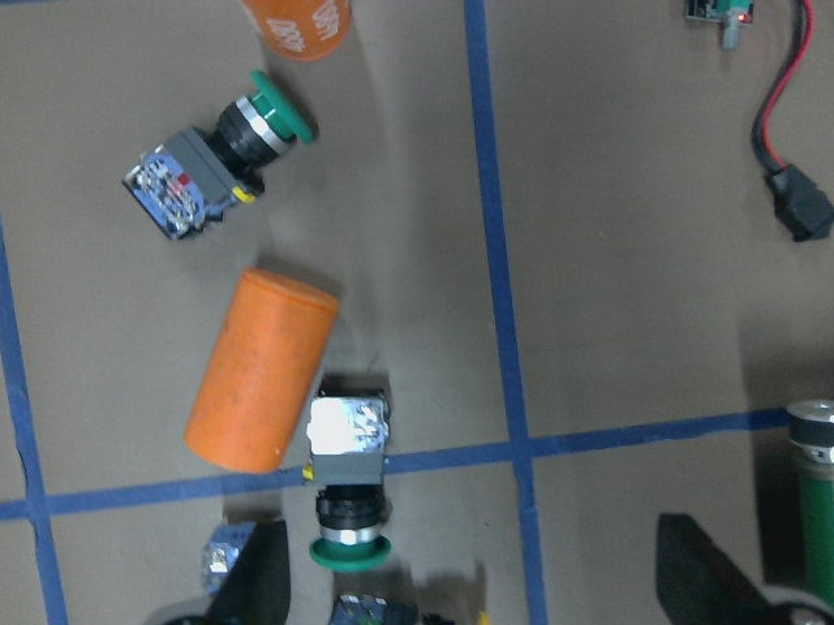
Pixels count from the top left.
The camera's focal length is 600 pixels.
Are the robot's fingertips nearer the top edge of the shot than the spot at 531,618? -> Yes.
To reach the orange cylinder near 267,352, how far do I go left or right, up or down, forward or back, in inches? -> That's 3.1 in to the left, 1.2 in up and 3.9 in forward.
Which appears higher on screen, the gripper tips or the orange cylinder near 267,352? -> The orange cylinder near 267,352 is higher in the shot.
